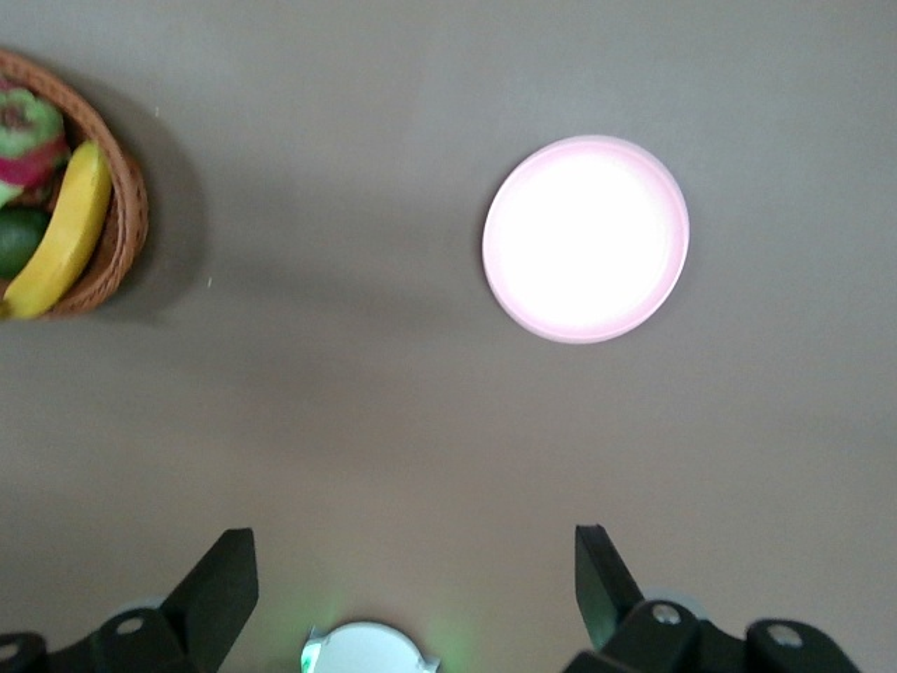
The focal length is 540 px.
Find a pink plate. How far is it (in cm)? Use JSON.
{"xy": [586, 223], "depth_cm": 53.2}
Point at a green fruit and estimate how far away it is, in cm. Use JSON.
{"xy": [23, 225], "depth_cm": 52.9}
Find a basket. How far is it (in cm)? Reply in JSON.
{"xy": [122, 237], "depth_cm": 51.5}
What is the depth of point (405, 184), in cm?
54.5
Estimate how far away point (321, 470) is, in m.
0.654
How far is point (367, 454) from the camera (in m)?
0.642
